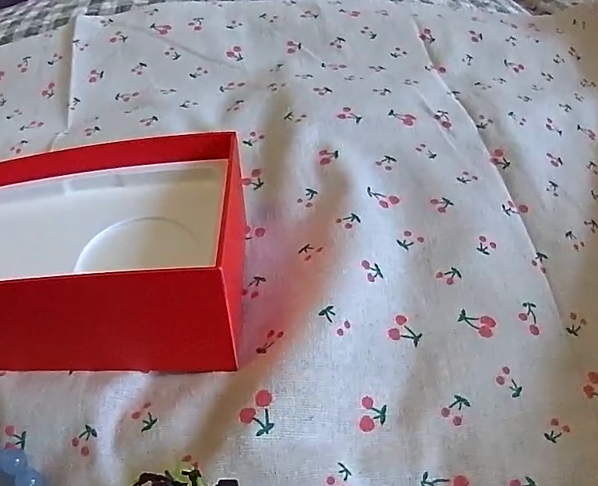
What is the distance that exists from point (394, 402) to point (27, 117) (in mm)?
343

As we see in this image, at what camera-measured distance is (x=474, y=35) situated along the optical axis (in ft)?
1.24

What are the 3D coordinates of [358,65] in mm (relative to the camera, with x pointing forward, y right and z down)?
(361, 50, -140)

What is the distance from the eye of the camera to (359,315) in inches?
8.00

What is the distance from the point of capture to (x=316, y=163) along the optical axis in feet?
0.90

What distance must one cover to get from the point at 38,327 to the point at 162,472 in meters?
0.07

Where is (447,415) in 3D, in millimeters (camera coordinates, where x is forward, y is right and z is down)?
(178, 61, 64)

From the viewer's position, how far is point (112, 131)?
0.31 meters

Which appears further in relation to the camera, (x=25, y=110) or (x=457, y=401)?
(x=25, y=110)

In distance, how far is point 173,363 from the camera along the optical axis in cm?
18.4

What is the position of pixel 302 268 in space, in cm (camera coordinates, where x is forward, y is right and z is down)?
(22.2, 0.2, 1.2)

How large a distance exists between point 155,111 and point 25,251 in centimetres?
15.9

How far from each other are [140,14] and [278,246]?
27.6 centimetres

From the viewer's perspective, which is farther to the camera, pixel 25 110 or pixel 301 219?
pixel 25 110

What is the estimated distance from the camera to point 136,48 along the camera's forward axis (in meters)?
0.37

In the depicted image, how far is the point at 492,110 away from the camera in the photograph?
0.32m

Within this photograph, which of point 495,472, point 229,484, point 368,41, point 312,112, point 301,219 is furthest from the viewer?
point 368,41

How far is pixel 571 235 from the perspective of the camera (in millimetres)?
249

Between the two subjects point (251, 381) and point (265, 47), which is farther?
point (265, 47)

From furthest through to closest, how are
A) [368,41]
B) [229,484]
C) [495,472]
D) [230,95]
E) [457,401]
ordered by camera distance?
1. [368,41]
2. [230,95]
3. [457,401]
4. [495,472]
5. [229,484]

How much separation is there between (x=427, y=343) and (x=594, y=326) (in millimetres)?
96

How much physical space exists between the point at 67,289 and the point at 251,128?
183 mm

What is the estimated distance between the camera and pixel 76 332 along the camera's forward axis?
6.67 inches
